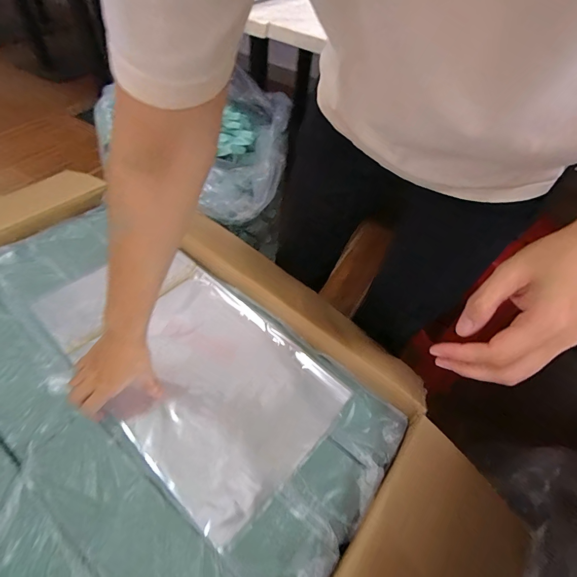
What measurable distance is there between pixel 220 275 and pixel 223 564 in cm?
40.4

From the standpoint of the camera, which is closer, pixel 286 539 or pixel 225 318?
pixel 286 539

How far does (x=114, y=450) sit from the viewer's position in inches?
17.75

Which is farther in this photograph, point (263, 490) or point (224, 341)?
point (224, 341)

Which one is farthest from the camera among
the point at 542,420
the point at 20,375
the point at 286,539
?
the point at 542,420

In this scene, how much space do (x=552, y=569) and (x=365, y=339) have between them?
1.206 feet

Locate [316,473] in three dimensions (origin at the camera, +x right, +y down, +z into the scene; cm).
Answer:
(3.7, 24.5, 45.2)

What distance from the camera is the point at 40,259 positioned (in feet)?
2.05

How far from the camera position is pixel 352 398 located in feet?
1.68

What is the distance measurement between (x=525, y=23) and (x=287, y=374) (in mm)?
480

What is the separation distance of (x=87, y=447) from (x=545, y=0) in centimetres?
57.5

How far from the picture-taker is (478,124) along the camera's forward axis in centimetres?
21.3

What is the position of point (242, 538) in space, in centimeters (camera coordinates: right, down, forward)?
(-5.4, 29.4, 40.3)

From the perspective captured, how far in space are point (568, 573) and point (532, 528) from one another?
7.9 centimetres

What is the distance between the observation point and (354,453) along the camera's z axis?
468 millimetres

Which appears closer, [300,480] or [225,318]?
[300,480]

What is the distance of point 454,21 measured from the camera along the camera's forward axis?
159mm

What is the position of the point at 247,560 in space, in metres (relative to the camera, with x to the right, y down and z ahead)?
(-0.047, 0.309, 0.389)

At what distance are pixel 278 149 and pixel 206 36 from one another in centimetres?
74.2

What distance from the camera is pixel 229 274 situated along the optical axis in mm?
588

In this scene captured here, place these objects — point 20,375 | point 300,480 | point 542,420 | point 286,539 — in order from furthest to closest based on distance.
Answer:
point 542,420, point 20,375, point 300,480, point 286,539

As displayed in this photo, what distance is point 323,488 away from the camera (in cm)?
44.0

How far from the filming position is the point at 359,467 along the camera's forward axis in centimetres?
45.4
